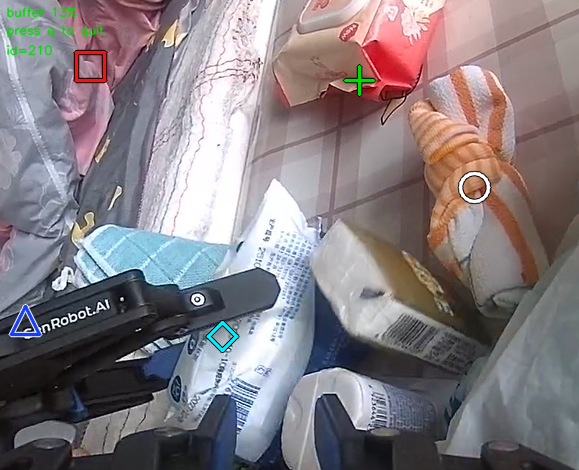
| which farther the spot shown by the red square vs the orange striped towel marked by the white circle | The spot shown by the red square |
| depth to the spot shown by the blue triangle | 18.1 centimeters |
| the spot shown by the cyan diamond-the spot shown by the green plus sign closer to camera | The spot shown by the cyan diamond |
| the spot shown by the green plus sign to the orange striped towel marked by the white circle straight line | 14.4 centimeters |
